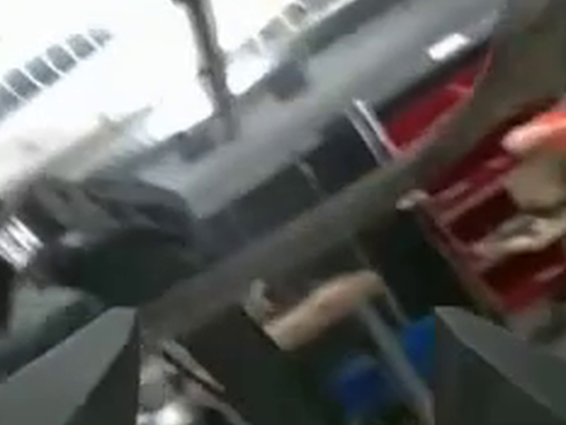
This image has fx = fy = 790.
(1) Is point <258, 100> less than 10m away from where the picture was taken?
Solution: Yes.
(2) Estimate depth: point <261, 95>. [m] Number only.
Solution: 4.52
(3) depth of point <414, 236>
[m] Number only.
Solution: 4.01
